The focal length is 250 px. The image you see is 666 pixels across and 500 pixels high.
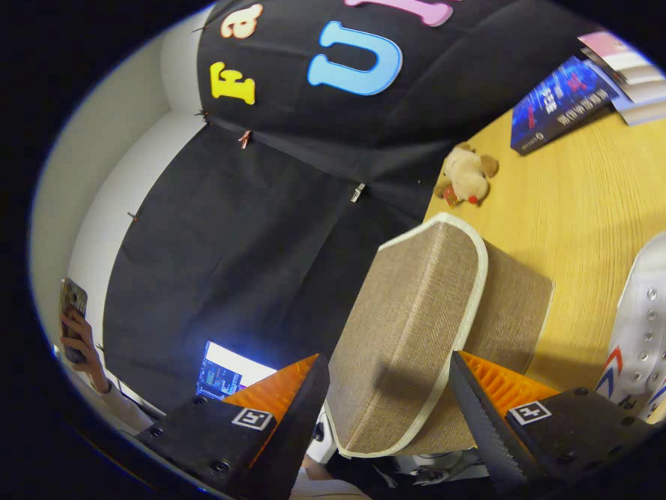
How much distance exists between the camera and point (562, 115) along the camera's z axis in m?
0.192

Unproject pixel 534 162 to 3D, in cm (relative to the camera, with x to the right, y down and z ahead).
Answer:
(35.0, -19.3, 30.8)

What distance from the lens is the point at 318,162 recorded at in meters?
1.235

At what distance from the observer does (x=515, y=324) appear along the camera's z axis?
7.19 inches

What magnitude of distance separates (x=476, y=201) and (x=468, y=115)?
0.444 m

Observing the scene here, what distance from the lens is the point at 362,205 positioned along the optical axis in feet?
3.890

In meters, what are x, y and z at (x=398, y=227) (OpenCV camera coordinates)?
(0.306, -0.125, 1.137)

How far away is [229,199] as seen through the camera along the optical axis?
120.8cm

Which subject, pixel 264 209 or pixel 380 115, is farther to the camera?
pixel 264 209

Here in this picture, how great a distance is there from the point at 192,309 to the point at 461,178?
4.118 ft

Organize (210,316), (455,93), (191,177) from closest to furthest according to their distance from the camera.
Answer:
(455,93), (210,316), (191,177)

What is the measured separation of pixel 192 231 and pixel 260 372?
2.815ft

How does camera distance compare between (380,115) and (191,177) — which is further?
(191,177)

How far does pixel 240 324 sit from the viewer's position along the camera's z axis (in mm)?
1048

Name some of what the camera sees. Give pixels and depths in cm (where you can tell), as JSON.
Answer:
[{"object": "tabletop", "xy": [601, 196]}, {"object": "plush toy", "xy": [466, 175], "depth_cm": 45.9}, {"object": "storage box", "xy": [428, 330], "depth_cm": 16.9}]

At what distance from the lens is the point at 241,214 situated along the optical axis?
1.185m

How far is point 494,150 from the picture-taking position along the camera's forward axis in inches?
18.80

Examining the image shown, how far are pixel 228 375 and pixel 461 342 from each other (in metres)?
0.951
